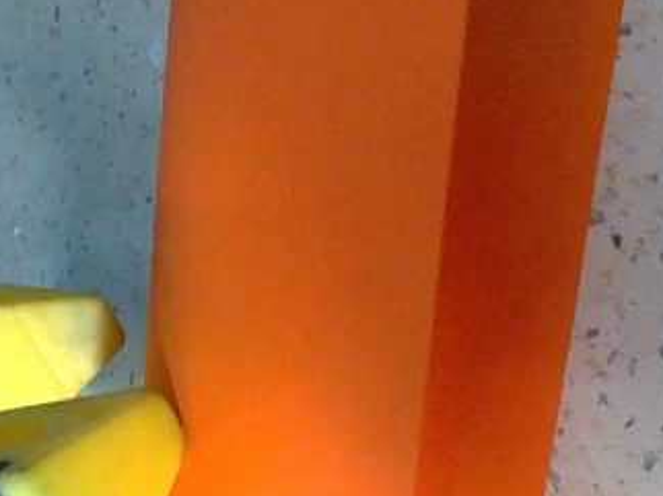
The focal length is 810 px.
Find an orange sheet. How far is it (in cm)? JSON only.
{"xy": [349, 398], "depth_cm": 14.2}
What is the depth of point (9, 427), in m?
0.14
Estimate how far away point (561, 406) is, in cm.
14.5
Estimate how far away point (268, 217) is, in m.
0.15
